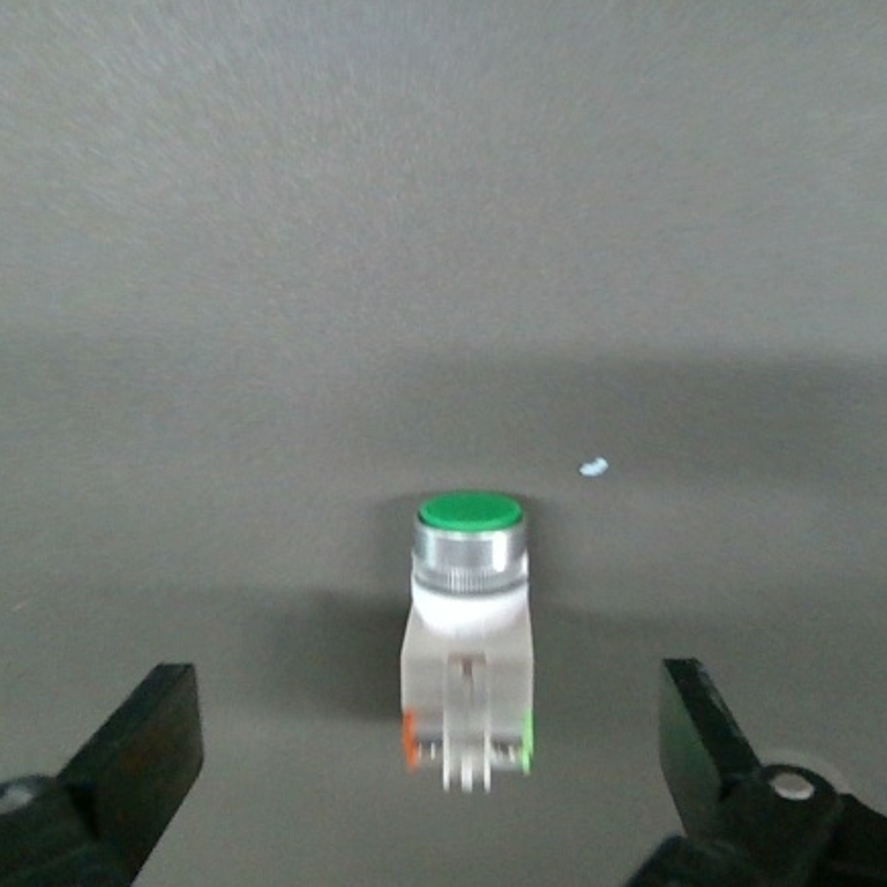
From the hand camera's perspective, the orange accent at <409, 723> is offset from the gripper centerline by 1.1 cm down.
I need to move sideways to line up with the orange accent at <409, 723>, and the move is 0.6 cm left.
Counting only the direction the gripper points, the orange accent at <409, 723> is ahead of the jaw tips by 1.7 cm.
